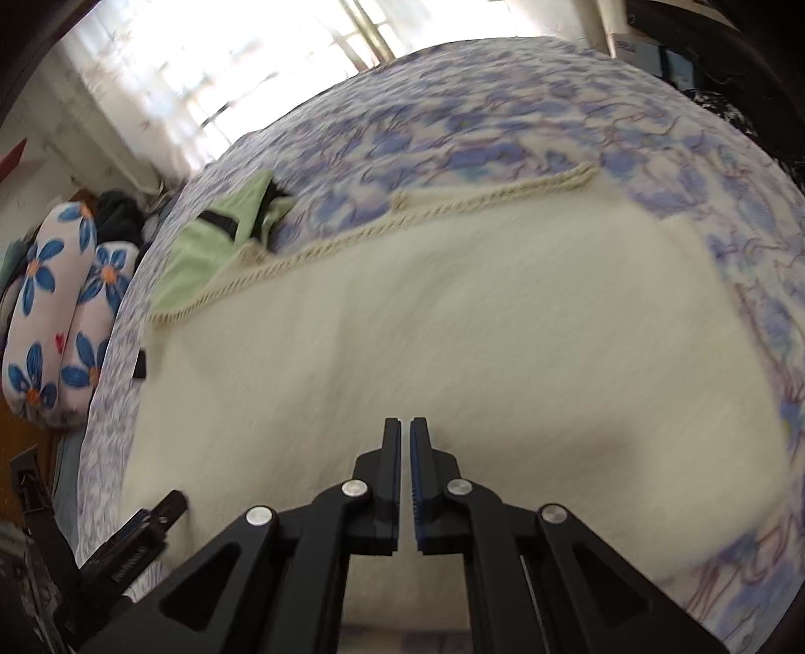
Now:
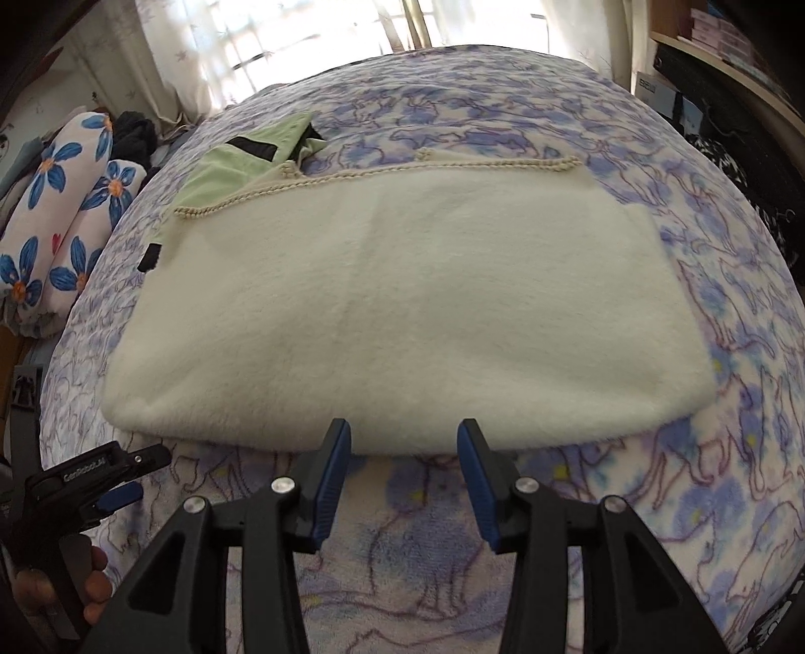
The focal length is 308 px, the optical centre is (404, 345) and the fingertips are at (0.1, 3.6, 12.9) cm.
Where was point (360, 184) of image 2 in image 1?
[325, 265]
